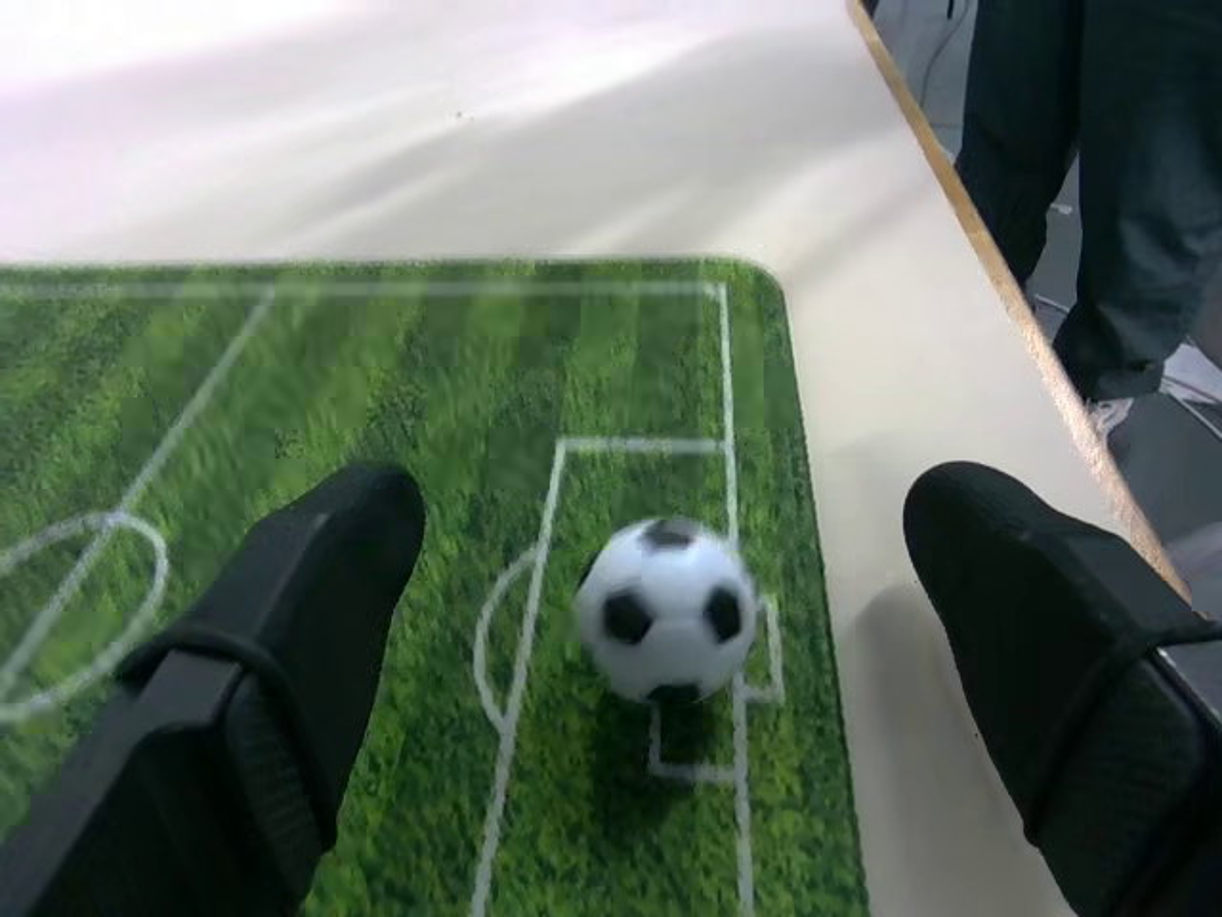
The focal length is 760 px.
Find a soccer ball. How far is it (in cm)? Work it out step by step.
Location: (669, 610)
Edge pixels: (666, 520), (666, 702)
Size in pixels = 702 - 520 = 182 px
Real size: about 2.2 cm
Distance = focal length * real size / size in pixels = 760 * 2.2 / 182 = 9.2 cm
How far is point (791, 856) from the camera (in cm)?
8.3
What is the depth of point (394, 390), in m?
0.15
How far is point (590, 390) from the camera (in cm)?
14.2
